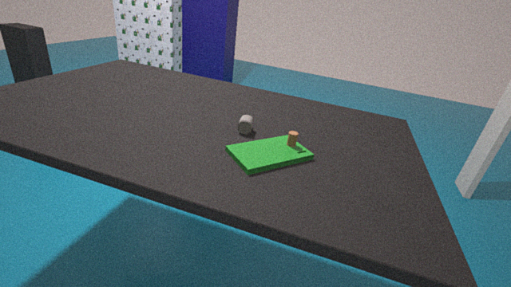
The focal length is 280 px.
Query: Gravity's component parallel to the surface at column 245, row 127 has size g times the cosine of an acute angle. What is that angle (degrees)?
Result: 0°
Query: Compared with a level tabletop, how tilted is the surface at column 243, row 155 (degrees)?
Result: 0°
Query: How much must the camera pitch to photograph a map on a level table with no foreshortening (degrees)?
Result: 62°
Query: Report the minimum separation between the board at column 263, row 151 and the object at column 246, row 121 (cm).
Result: 5.3 centimeters
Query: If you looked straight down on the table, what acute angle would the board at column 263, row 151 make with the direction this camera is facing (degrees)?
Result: 55°
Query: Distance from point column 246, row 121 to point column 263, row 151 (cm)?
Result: 12.3 centimeters
